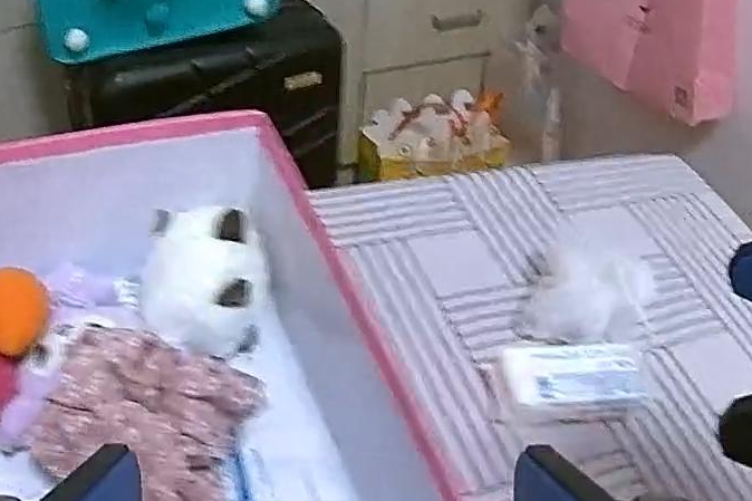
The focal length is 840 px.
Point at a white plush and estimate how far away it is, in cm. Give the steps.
Location: (204, 276)
Opposite edges: (146, 257), (267, 297)
Apparent size = sqrt((267 - 146)^2 + (297 - 257)^2) = 127 px
Physical size: about 6.8 cm
Depth = focal length * physical size / apparent size = 840 * 6.8 / 127 = 45.0 cm
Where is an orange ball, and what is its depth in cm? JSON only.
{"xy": [9, 309], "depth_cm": 39.5}
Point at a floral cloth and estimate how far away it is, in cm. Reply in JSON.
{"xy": [143, 410], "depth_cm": 35.6}
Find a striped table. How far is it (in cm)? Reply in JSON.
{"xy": [701, 471], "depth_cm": 41.7}
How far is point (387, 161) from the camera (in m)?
1.415
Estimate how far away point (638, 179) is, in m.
0.625
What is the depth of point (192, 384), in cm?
36.7
